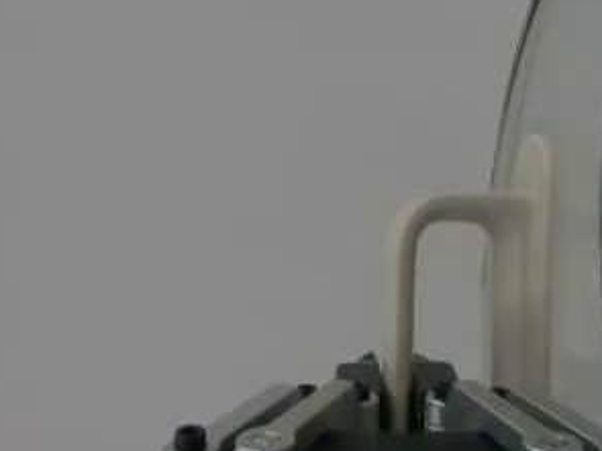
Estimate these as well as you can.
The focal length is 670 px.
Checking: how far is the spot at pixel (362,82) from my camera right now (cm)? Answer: Approx. 55.3cm
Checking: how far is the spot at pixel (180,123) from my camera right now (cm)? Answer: Approx. 55.7cm
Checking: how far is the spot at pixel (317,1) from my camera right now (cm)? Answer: Approx. 56.0cm
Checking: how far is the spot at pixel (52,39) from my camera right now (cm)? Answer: Approx. 57.0cm
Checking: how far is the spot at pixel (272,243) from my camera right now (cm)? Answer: Approx. 54.3cm
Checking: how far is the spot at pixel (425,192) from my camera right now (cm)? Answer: Approx. 54.1cm
